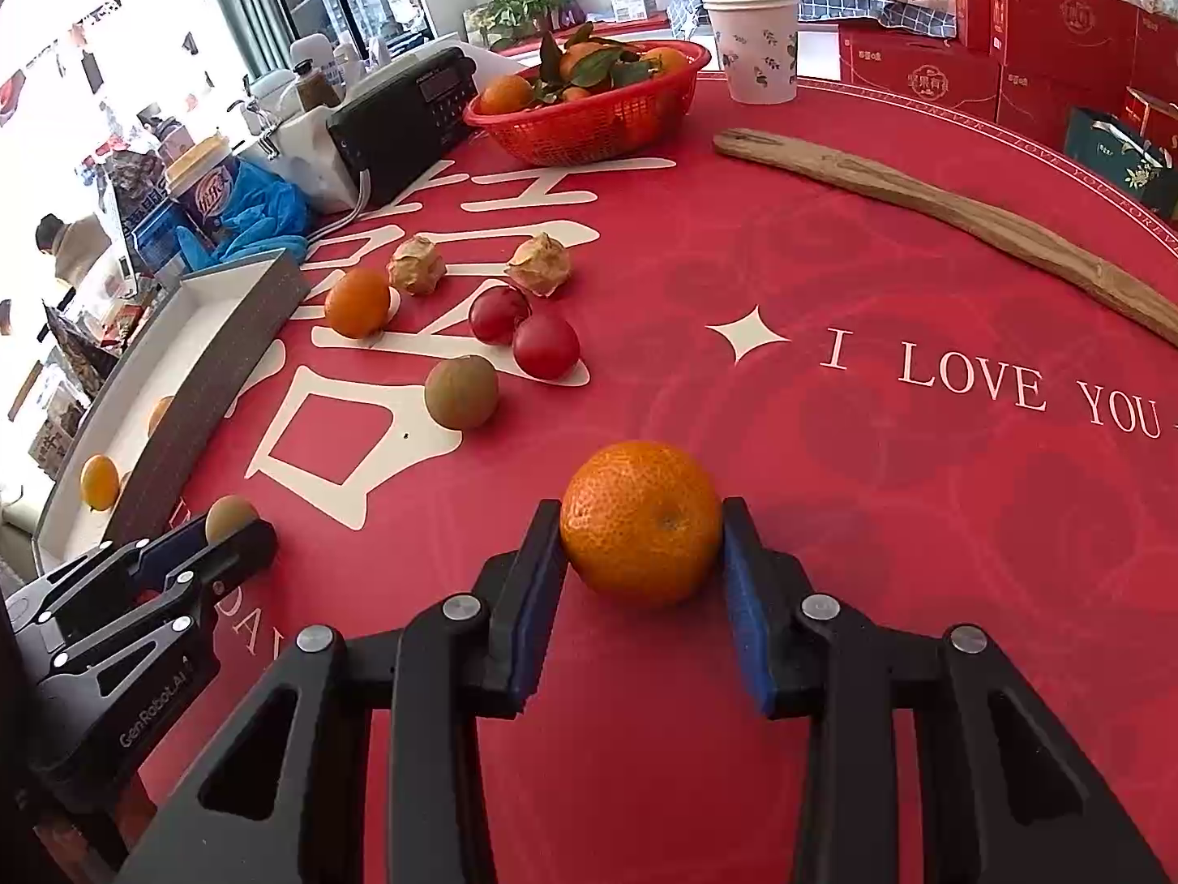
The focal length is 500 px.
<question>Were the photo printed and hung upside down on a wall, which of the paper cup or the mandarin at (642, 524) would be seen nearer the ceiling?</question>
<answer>the mandarin</answer>
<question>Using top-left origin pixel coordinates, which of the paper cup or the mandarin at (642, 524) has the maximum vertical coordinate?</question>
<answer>the mandarin</answer>
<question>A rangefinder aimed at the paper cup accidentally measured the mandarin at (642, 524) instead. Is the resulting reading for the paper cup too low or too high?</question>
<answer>too low</answer>
